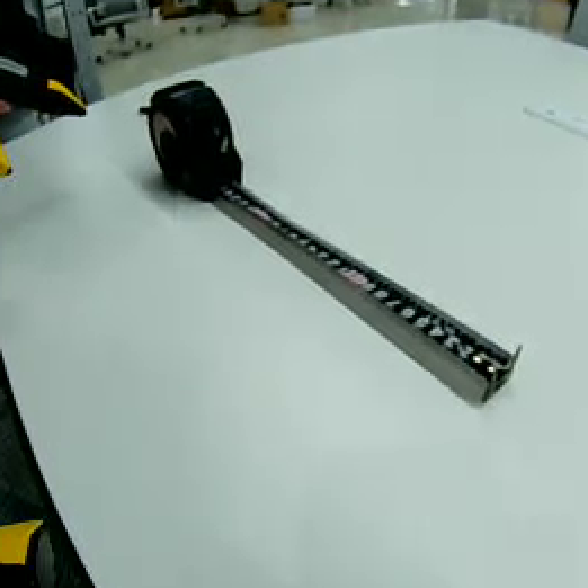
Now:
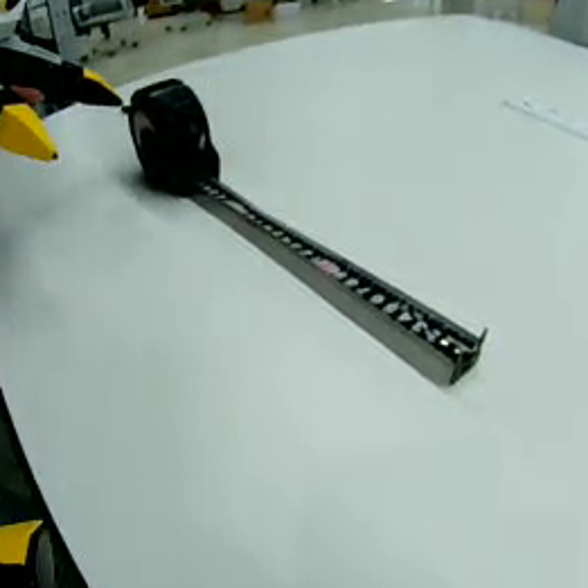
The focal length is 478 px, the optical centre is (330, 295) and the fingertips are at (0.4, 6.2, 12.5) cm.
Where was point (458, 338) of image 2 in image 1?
[491, 355]
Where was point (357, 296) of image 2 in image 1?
[386, 308]
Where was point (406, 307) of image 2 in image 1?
[437, 321]
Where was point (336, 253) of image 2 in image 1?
[364, 264]
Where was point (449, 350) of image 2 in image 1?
[482, 367]
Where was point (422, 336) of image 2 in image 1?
[454, 352]
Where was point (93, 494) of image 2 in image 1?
[99, 496]
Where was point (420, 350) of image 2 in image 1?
[451, 366]
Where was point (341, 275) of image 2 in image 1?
[369, 287]
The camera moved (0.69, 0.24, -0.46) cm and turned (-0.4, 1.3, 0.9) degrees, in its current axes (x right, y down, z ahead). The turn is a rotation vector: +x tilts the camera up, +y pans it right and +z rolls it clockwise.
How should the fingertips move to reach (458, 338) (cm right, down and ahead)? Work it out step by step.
In image 1: (491, 355)
Lens distortion: too large to triangulate
Depth ≈ 23.0 cm
Right of the camera ≈ 6.4 cm
Down from the camera ≈ 2.1 cm
From the fingertips = (right, down, depth) - fingertips = (6.4, 2.1, 23.0) - (0.4, 6.2, 12.5) = (6.0, -4.1, 10.5) cm
Would the fingertips close on that exact spot? no
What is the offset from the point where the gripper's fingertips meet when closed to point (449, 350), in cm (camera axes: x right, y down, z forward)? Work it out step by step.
In image 1: (482, 367)
Lens distortion: too large to triangulate
Depth ≈ 22.4 cm
Right of the camera = (x - centre x) · depth / focal length = (449 - 330) · 22.4 / 478 = 5.6 cm
Down from the camera = (y - centre y) · depth / focal length = (350 - 295) · 22.4 / 478 = 2.6 cm
From the fingertips = (right, down, depth) - fingertips = (5.6, 2.6, 22.4) - (0.4, 6.2, 12.5) = (5.2, -3.6, 9.9) cm
Would the fingertips close on that exact spot? no
